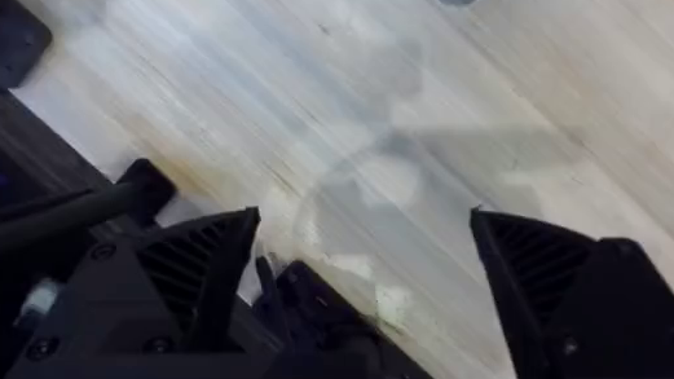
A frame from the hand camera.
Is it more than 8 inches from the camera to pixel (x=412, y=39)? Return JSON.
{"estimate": true}
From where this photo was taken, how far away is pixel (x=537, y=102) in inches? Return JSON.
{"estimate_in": 15.6}
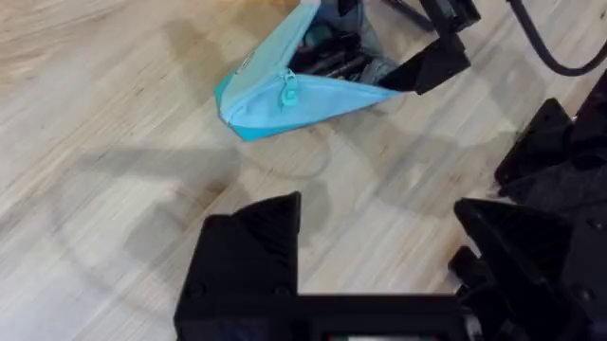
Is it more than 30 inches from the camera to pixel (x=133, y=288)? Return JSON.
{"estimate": false}
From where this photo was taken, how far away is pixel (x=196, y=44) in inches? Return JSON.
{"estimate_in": 16.1}
